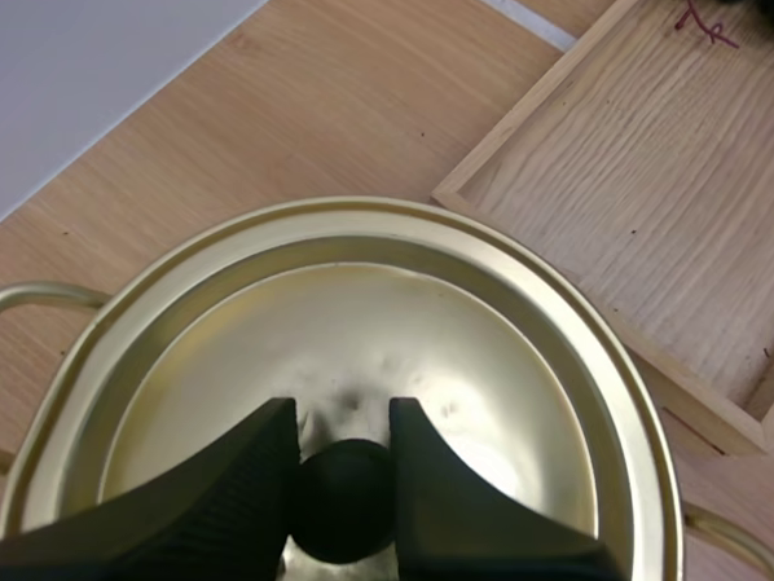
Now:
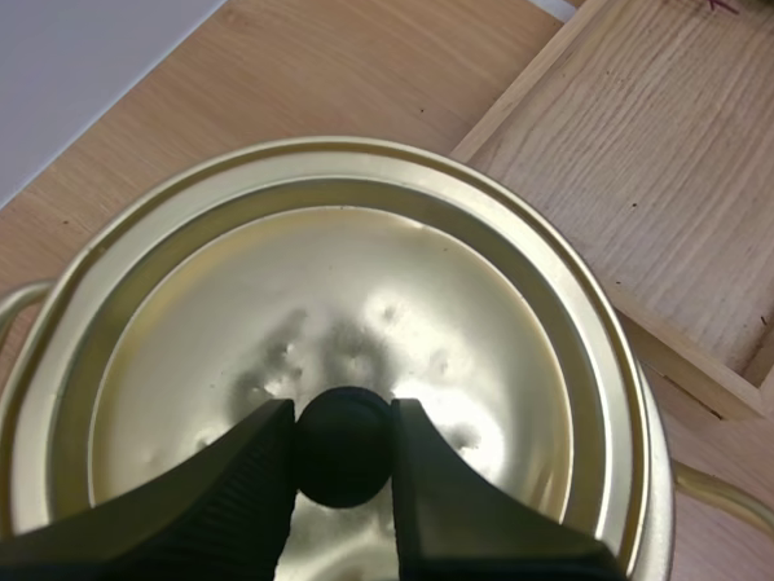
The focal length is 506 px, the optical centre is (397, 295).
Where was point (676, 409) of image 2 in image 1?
[676, 443]
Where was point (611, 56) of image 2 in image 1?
[612, 86]
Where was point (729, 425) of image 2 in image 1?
[731, 460]
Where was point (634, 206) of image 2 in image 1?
[634, 233]
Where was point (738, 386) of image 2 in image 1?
[740, 420]
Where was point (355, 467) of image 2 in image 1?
moved
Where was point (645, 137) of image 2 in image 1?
[645, 166]
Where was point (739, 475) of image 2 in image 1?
[742, 515]
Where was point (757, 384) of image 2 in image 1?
[760, 419]
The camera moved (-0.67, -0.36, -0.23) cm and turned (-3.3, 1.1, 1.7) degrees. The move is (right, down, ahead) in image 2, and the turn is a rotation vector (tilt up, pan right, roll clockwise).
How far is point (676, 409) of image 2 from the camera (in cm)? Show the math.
In image 1: (676, 443)
Lens distortion: small
Without the rotation = (676, 443) rotated by (3.3, -1.1, -1.7) degrees = (663, 403)
Shift in x = 663 − 676 = -13 px
Pixels from centre = 663 − 397 = 266 px
Depth = (focal length × move right − pixels from centre × move ahead) ÷ shift = (506 × (-0.67) − 266 × (-0.23)) ÷ (-13) = (-339.02 − (-61.18)) ÷ (-13) = -277.84 ÷ (-13) = 21.4 cm
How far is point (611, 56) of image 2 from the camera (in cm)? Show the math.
In image 1: (612, 86)
Lens distortion: small
Without the rotation = (612, 86) rotated by (3.3, -1.1, -1.7) degrees = (599, 47)
Shift in x = 599 − 611 = -12 px
Pixels from centre = 599 − 397 = 202 px
Depth = (focal length × move right − pixels from centre × move ahead) ÷ shift = (506 × (-0.67) − 202 × (-0.23)) ÷ (-12) = (-339.02 − (-46.46)) ÷ (-12) = -292.56 ÷ (-12) = 24.4 cm
